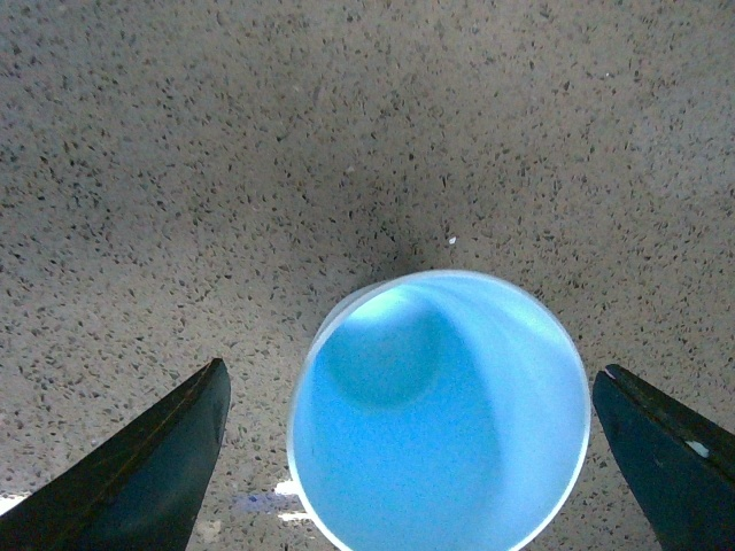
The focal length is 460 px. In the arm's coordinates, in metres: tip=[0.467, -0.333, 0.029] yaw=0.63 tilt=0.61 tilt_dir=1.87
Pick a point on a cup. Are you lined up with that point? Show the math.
Cup: pixel (442, 408)
Where the gripper would land if lowered straight down: (337, 343)
Gap right in the picture ≈ 0.038 m
Gap up in the picture ≈ -0.023 m
Picture right, in the arm's axes = (cos(yaw), sin(yaw)) = (cos(0.63), sin(0.63)) = (0.808, 0.589)
Picture up, in the arm's axes = (-sin(yaw), cos(yaw)) = (-0.589, 0.808)
Move = gap right × picture right + gap up × picture up = 0.038 × (0.808, 0.589) + (-0.023) × (-0.589, 0.808) = (0.044, 0.004) m
New position = tip + move = (0.467, -0.333) + (0.044, 0.004) = (0.511, -0.329) m
Length of the move = √(0.044² + 0.004²) = 0.044 m
Lined up (within 0.02 m)? 0.044 ≥ 0.02, so no
